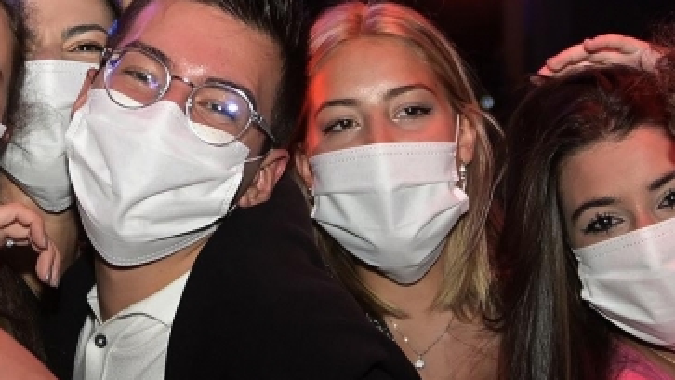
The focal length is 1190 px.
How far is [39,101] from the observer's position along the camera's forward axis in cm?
272

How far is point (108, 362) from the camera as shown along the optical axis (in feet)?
7.90

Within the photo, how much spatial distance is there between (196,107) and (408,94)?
62 centimetres

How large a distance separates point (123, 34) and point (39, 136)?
328 mm

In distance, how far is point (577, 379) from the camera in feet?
8.79

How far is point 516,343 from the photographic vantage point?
273 centimetres

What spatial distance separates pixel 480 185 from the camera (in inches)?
119

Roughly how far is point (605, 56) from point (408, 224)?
65 cm

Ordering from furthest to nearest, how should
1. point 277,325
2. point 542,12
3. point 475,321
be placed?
point 542,12, point 475,321, point 277,325

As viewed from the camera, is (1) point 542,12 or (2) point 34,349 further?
(1) point 542,12

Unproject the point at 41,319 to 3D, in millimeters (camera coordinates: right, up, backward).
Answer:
(-679, -296, -2733)

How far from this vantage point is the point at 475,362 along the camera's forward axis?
9.56 ft

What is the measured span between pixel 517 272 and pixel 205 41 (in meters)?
0.91

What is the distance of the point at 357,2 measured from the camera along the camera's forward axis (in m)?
3.17

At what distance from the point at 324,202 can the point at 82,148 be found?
2.12 feet

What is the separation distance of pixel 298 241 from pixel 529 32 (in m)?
3.81

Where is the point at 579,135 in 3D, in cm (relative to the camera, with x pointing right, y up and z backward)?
(55, 13, -273)

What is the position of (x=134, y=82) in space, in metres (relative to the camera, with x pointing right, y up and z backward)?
(-0.41, 0.22, -2.40)

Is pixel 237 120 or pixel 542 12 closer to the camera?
pixel 237 120

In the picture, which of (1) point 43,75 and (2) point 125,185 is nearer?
(2) point 125,185

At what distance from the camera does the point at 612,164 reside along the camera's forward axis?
2670mm

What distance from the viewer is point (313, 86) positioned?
2.87m

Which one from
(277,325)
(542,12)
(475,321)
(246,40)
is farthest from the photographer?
(542,12)
